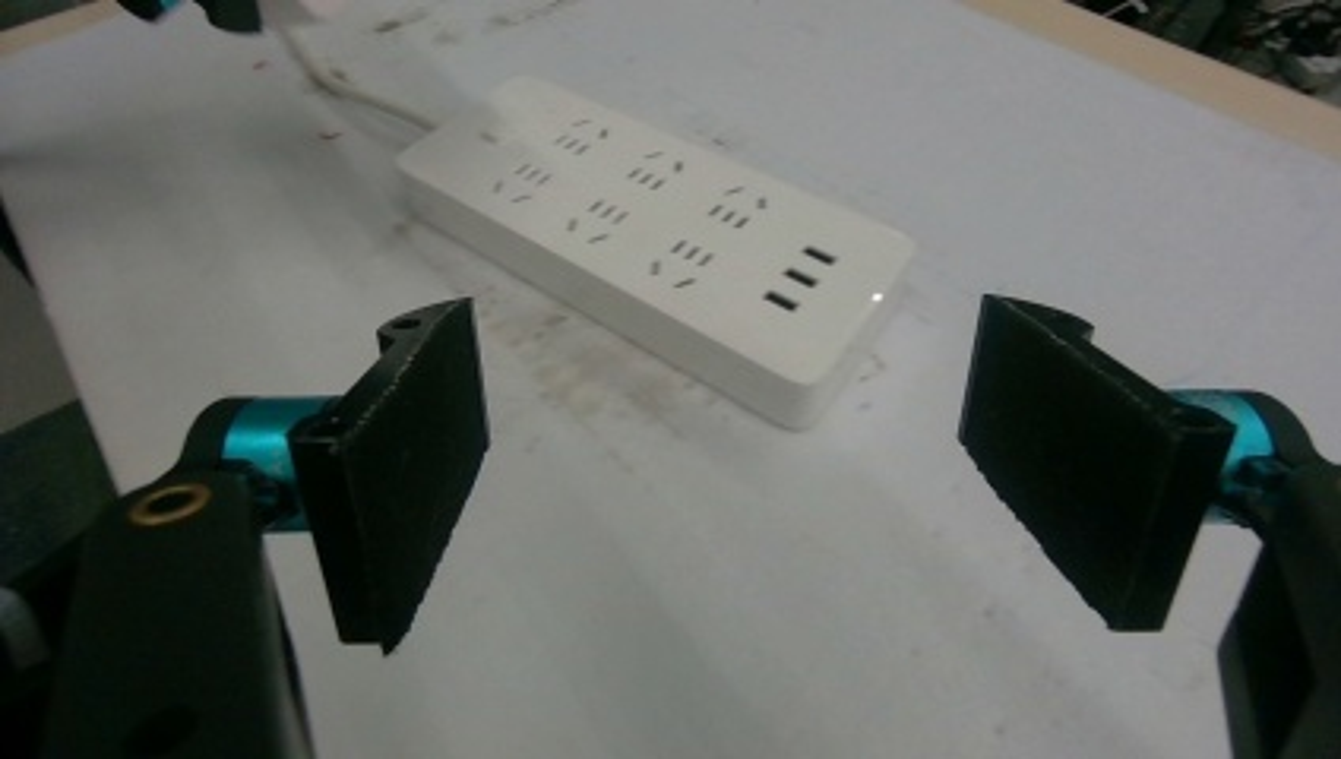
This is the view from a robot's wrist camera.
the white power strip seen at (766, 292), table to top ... 30 mm
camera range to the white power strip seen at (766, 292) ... 251 mm
